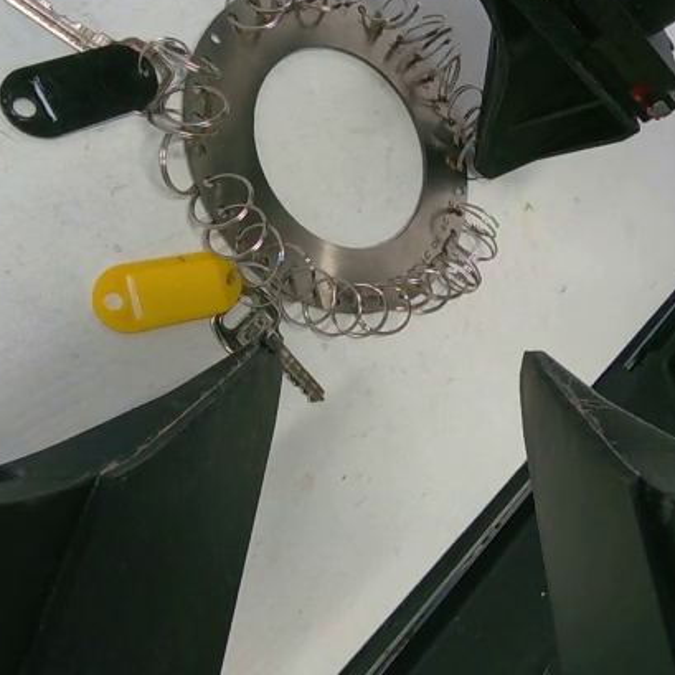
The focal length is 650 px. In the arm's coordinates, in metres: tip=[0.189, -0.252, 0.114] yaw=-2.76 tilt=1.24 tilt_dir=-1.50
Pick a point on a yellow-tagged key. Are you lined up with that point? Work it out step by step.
Yellow-tagged key: pixel (152, 294)
Spot straight below the gripper: (213, 385)
Offset right in the picture ≈ -0.027 m
Offset up in the picture ≈ 0.026 m
Picture right, in the arm's axes = (cos(yaw), sin(yaw)) = (cos(-2.76), sin(-2.76)) = (-0.928, -0.372)
Picture up, in the arm's axes = (-sin(yaw), cos(yaw)) = (0.372, -0.928)
Move = offset right × picture right + offset up × picture up = -0.027 × (-0.928, -0.372) + 0.026 × (0.372, -0.928) = (0.035, -0.014) m
Target = tip + move = (0.189, -0.252) + (0.035, -0.014) = (0.224, -0.266) m
Distance to move = √(0.035² + (-0.014)²) = 0.038 m
Lined up (within 0.02 m)? 0.038 ≥ 0.02, so no
